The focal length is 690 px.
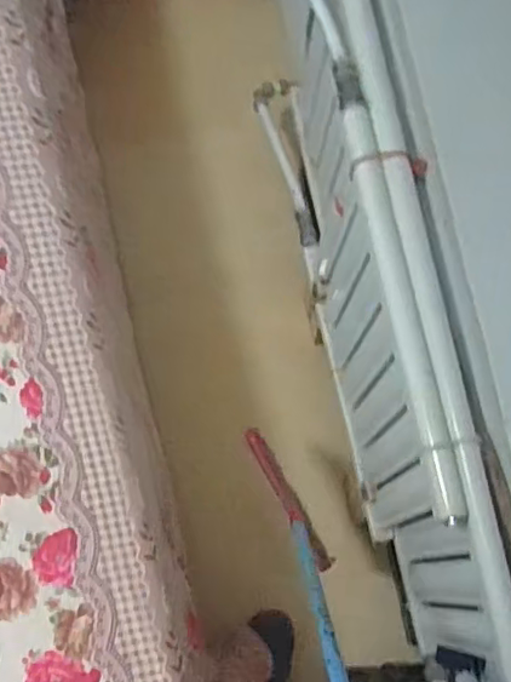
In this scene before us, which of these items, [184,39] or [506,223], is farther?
[184,39]

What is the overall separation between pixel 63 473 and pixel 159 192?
38.53 inches

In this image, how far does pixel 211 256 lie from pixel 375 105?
678 millimetres

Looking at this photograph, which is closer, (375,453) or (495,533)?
(495,533)

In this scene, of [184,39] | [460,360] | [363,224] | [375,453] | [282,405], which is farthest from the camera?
[184,39]

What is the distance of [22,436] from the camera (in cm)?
93.8

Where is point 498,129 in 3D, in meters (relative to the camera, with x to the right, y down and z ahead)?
(0.348, -0.283, 1.111)

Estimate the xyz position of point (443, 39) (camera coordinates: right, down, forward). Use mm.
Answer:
(253, -383, 1076)

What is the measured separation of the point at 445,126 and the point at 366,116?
11.6 centimetres

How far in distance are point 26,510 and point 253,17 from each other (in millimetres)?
1271

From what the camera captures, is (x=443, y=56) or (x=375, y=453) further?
(x=375, y=453)

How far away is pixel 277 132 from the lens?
5.203 feet

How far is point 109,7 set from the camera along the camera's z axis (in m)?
1.741

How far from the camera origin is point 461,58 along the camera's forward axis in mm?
1088

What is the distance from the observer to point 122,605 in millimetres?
866

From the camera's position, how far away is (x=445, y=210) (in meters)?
1.079

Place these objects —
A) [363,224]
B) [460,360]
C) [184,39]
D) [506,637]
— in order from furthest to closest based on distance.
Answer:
[184,39] > [363,224] > [460,360] > [506,637]

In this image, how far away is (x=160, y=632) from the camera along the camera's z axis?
2.809 ft

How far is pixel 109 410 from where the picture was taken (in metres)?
0.965

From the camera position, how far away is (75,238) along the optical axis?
1.054 m

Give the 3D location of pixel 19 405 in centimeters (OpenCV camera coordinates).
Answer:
(-32.7, 9.6, 95.4)

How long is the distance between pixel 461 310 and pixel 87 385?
542mm

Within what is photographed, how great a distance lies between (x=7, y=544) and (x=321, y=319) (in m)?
0.766
